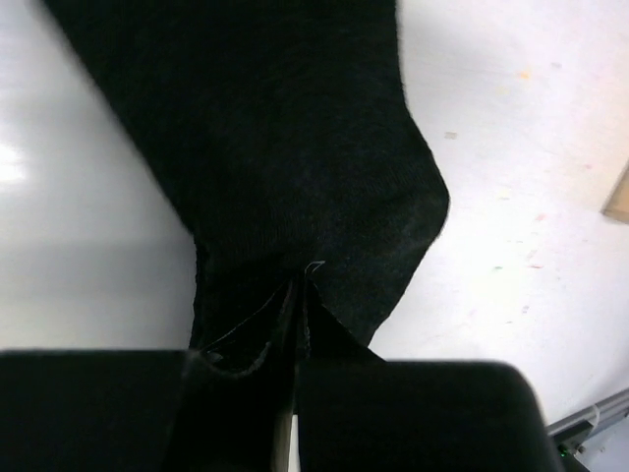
<question>The point at (402, 62) is less than 3.5 inches from camera, true?</question>
<answer>No</answer>
<question>Looking at this photo, what's the depth of the point at (139, 294)?</question>
<answer>4.9 inches</answer>
<question>Find the distance between the point at (449, 122) and the camera.</question>
<answer>6.1 inches</answer>
<question>Could you estimate how far the point at (250, 324) is from the camera?</question>
<answer>3.8 inches</answer>
<question>i need the depth for the point at (73, 124)</question>
<answer>3.7 inches</answer>
<question>Give me the range from the camera to the point at (75, 17).</question>
<answer>3.4 inches</answer>
<question>What's the as-the-crow-flies distance from the point at (402, 62) to the point at (109, 126)?</question>
<answer>3.7 inches</answer>
